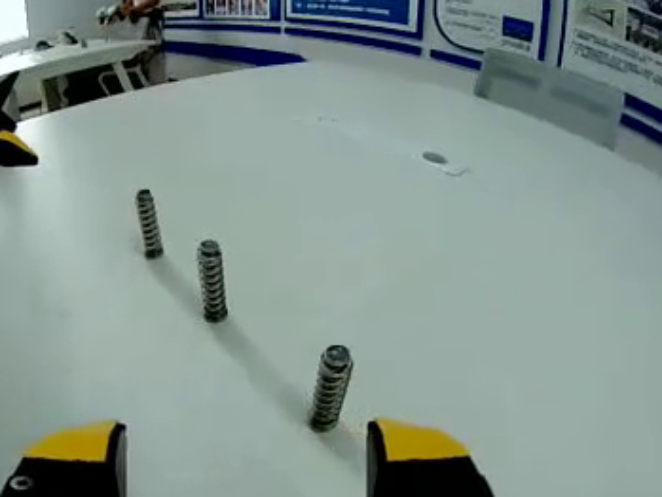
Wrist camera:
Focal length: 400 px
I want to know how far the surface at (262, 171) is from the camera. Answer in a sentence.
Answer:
The surface at (262, 171) is at a depth of 456 millimetres.
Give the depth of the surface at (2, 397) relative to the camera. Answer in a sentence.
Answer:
From the lens, the surface at (2, 397) is about 168 millimetres away.
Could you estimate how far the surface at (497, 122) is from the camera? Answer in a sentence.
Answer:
Measured from the camera, the surface at (497, 122) is 791 millimetres away.
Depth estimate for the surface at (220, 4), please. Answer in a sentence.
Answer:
Seen from the camera, the surface at (220, 4) lies at a depth of 2959 millimetres.
